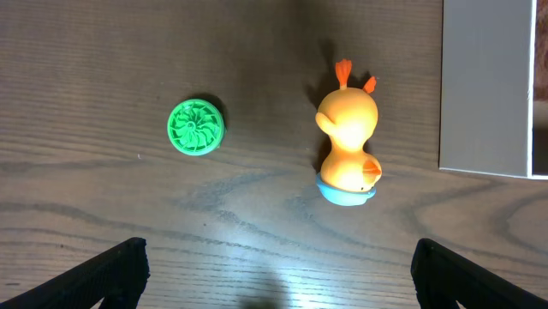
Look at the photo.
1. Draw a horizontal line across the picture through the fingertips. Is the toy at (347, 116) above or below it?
above
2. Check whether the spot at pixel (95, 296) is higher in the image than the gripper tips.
no
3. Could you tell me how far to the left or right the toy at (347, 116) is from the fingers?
right by 6.0 cm
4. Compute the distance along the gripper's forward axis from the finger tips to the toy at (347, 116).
15.3 cm
